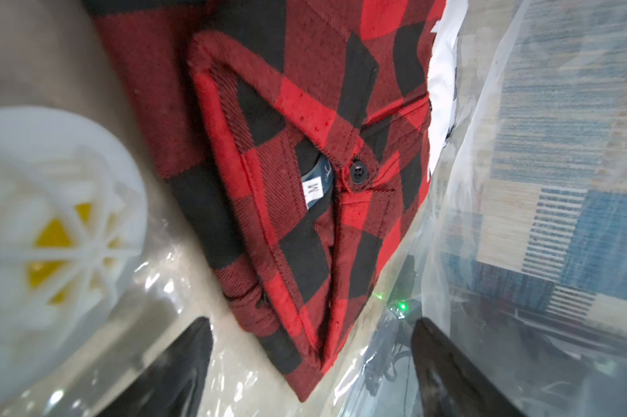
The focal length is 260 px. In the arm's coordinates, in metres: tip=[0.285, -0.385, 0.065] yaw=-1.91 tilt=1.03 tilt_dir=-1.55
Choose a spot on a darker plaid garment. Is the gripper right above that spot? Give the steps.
Darker plaid garment: pixel (275, 56)
Spot straight below the gripper: (268, 307)
Gap right in the picture ≈ -0.006 m (measured in the arm's xy plane; from this camera angle, the point appears right of the landing spot)
Gap up in the picture ≈ 0.089 m
Picture right, in the arm's axes = (cos(yaw), sin(yaw)) = (cos(-1.91), sin(-1.91)) = (-0.333, -0.943)
Picture up, in the arm's axes = (-sin(yaw), cos(yaw)) = (0.943, -0.333)
Move = gap right * picture right + gap up * picture up = -0.006 * (-0.333, -0.943) + 0.089 * (0.943, -0.333) = (0.086, -0.024) m
New position = tip + move = (0.285, -0.385) + (0.086, -0.024) = (0.371, -0.409) m
Length of the move = sqrt(0.086^2 + (-0.024)^2) = 0.089 m
Lined up (within 0.02 m)? 0.089 >= 0.02, so no
